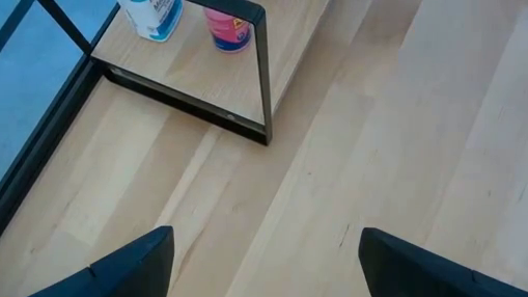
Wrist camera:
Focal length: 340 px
> Measured from the gripper's fingertips, which is closer: the white bottle at [143, 18] or the pink bottle at [228, 28]?
the pink bottle
> Is the claw right of the shelf board at [213, 75]? (Y/N)
Y
> As seen in this image, should the gripper go up or down to move toward the shelf board at [213, 75]?
up
